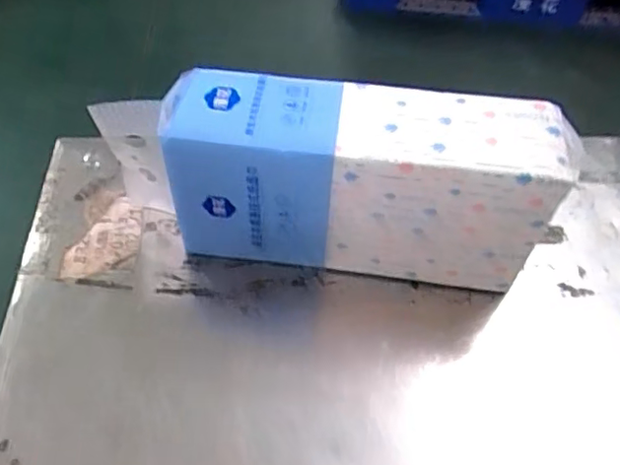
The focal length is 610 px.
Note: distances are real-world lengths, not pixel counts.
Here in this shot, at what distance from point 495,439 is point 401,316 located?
137mm

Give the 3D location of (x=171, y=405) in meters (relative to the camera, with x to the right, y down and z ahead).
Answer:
(-0.118, 0.147, 0.512)

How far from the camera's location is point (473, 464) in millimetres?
477

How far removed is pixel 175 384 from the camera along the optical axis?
524 mm

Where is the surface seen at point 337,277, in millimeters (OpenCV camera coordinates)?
(27, 44, 597)

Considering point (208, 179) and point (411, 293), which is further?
point (411, 293)

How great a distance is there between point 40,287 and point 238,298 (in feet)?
0.608

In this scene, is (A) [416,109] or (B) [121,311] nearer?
(A) [416,109]

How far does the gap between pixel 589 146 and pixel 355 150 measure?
391mm

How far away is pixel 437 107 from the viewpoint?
1.673ft

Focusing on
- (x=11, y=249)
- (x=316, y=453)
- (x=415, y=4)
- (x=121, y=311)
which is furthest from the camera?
(x=415, y=4)

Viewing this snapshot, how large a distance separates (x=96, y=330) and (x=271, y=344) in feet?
0.525

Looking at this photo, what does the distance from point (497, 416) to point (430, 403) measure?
5.5 centimetres

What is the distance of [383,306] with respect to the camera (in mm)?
584

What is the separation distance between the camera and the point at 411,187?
48.7 centimetres

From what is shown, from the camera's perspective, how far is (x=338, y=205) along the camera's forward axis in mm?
518

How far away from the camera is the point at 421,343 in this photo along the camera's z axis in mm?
556

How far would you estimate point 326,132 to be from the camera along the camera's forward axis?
481mm

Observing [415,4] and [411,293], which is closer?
[411,293]

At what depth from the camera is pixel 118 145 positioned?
55.7 cm

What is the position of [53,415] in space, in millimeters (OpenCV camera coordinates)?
(-211, 150, 495)

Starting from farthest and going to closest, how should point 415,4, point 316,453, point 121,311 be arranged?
point 415,4
point 121,311
point 316,453

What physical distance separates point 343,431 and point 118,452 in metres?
0.182
